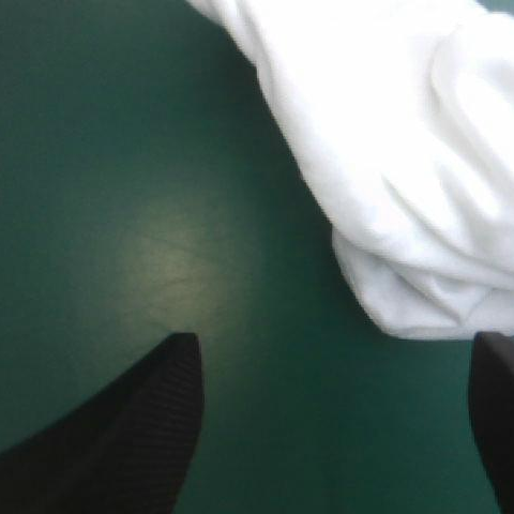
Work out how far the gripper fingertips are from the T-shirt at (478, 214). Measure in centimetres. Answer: 5.0 centimetres
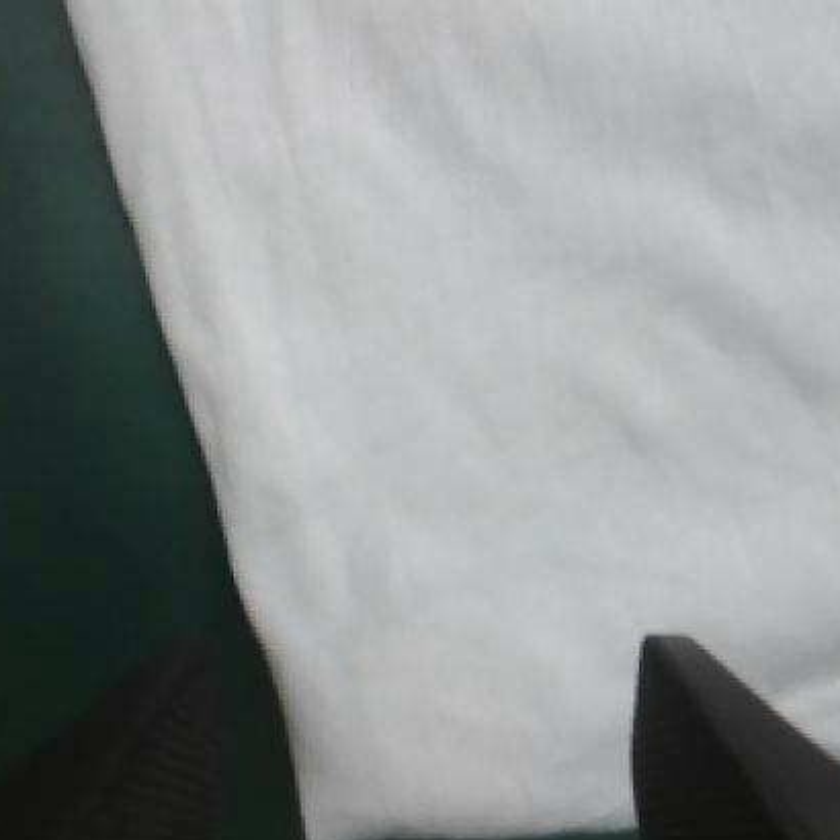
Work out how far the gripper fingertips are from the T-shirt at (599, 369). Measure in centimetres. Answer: 9.1 centimetres
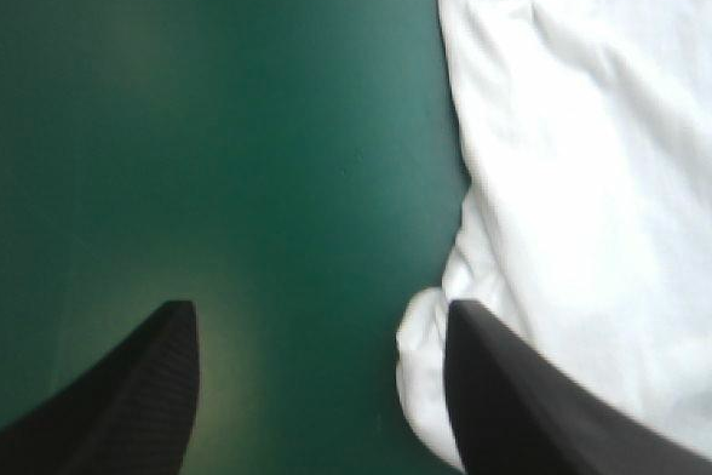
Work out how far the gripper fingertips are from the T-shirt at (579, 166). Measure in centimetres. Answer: 24.0 centimetres
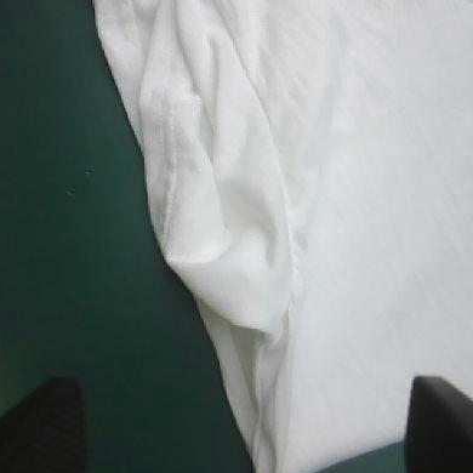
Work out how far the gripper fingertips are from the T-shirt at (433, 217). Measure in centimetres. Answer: 21.8 centimetres
